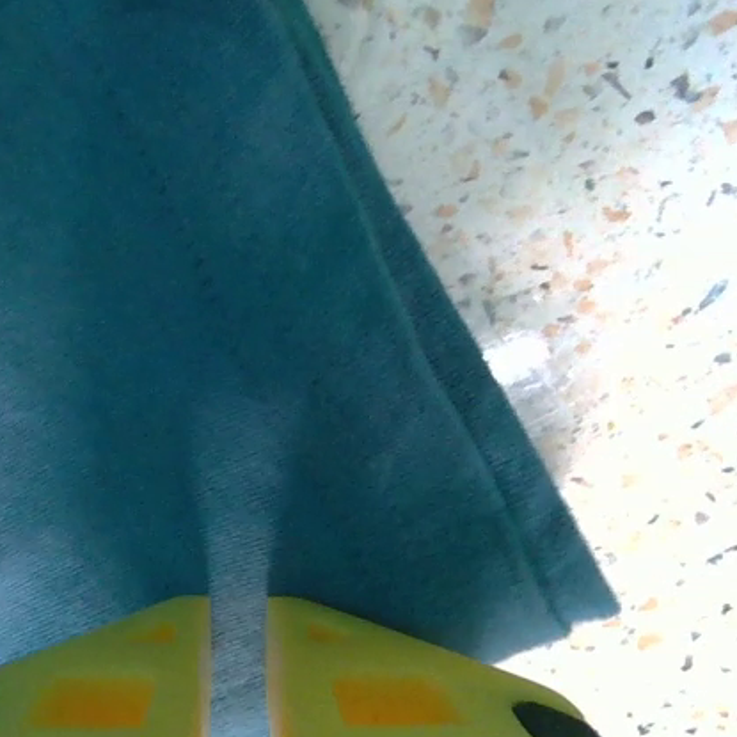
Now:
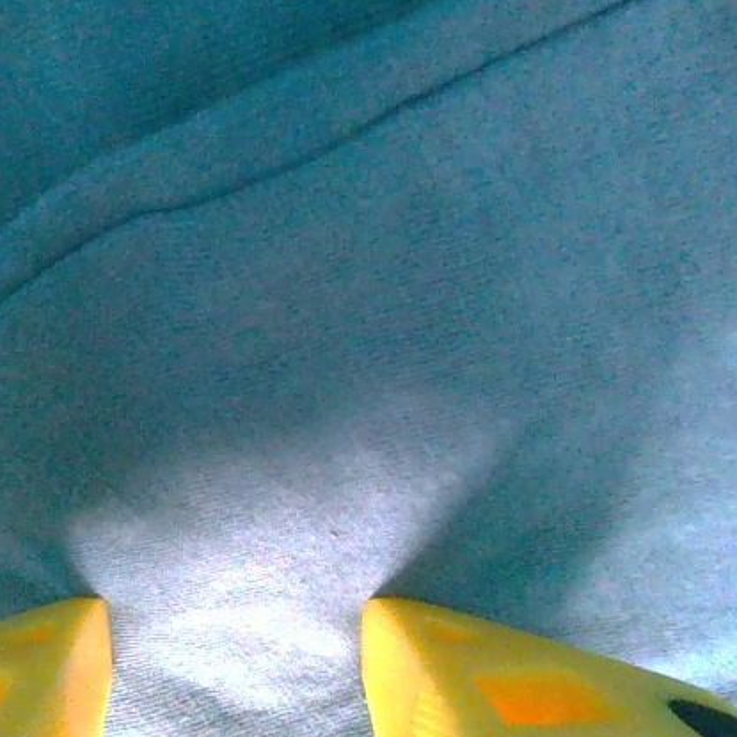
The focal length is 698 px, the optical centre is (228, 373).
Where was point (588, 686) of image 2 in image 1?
on the gripper
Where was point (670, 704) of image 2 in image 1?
on the gripper
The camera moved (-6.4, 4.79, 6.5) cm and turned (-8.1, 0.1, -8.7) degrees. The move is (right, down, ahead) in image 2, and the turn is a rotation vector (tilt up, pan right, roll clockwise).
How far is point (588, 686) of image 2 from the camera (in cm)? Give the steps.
Match in image 1: it moves with the camera, so can't triangulate
Estimated depth ~ 6.6 cm
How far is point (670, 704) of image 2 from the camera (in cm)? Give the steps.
Match in image 1: it moves with the camera, so can't triangulate
Estimated depth ~ 6.2 cm
